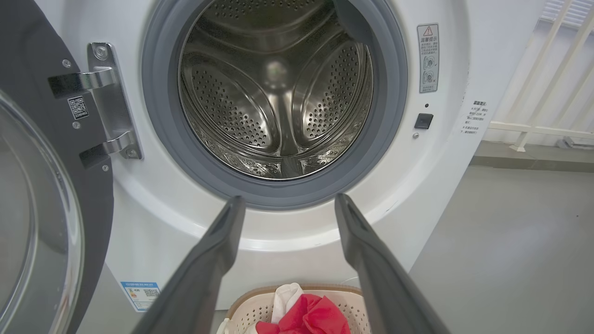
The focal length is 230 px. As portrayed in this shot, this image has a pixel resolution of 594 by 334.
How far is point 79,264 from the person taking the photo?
0.167 metres

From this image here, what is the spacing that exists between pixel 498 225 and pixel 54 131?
1.328 metres

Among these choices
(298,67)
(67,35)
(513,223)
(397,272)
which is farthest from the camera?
(513,223)

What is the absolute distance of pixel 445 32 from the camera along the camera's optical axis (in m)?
0.271

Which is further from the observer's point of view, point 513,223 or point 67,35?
point 513,223

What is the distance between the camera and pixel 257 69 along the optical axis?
2.062ft

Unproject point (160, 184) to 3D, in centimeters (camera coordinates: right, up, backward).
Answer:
(-21.6, -0.8, -34.9)

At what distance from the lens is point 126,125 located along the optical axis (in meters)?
0.289

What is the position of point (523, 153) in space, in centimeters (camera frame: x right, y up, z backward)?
(146.7, 16.8, -141.2)

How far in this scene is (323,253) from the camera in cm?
44.1

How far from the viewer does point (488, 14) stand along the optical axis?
0.250 m

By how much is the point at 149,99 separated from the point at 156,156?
0.084m

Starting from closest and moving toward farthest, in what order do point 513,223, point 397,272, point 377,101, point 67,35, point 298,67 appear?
point 397,272, point 67,35, point 377,101, point 298,67, point 513,223

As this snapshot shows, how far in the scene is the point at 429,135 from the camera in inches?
13.73

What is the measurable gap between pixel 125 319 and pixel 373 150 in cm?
67.0

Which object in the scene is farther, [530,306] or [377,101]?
[530,306]

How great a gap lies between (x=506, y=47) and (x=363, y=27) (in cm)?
18.3

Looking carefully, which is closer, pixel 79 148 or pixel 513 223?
pixel 79 148

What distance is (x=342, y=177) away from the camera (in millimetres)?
378

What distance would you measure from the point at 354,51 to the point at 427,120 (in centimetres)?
36.0

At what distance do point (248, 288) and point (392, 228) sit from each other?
32.2 cm

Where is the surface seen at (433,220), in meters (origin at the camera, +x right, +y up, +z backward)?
(0.256, -0.078, -0.424)

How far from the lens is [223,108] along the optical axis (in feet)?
2.227
